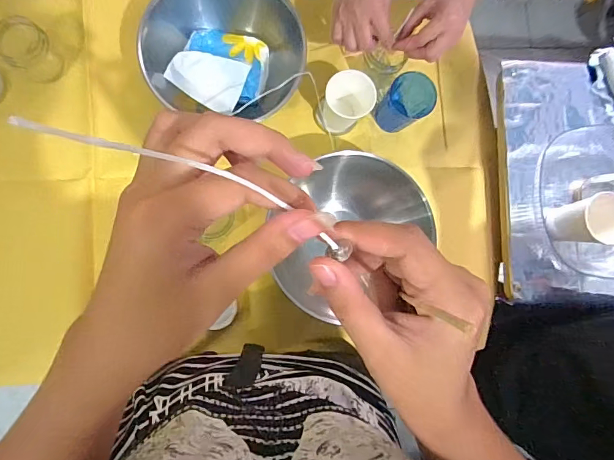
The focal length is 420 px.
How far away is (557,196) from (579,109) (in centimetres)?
15.3

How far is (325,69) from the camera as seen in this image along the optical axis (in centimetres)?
71.5

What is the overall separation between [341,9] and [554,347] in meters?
0.579

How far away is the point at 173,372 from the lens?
47.0 cm

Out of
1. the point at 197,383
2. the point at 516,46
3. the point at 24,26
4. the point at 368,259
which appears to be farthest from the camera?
the point at 516,46

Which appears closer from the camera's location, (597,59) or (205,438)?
(205,438)

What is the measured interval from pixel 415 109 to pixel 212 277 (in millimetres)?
578

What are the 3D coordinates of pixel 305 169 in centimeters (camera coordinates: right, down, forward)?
(-0.1, -2.7, 19.0)

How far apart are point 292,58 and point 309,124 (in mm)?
107

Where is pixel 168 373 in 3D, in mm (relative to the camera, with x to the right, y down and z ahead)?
(-160, 165, 472)

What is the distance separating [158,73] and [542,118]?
2.025ft

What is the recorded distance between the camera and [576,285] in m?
0.706

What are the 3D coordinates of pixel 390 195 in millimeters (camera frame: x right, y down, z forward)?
(114, -48, 593)

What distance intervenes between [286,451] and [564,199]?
25.43 inches

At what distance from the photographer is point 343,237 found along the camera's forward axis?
0.196m

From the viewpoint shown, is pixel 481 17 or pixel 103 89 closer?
pixel 103 89

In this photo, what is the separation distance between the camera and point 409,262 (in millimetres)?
190

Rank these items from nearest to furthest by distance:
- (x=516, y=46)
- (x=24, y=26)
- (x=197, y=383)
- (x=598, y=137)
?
(x=197, y=383)
(x=24, y=26)
(x=598, y=137)
(x=516, y=46)

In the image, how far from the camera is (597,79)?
0.733 metres

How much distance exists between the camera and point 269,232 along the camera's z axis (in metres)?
0.171

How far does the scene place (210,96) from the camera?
64.6 cm

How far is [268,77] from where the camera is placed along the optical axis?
0.693 meters

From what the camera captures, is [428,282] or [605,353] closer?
[428,282]
